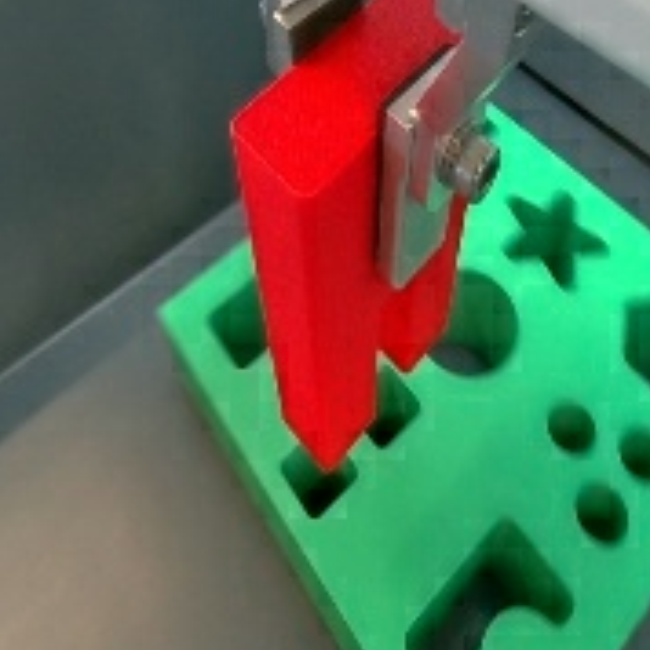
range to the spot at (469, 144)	11.8 centimetres.
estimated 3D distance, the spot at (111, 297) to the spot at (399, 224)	28.5 centimetres.
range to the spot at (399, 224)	13.5 centimetres.
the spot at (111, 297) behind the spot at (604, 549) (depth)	14.1 centimetres.
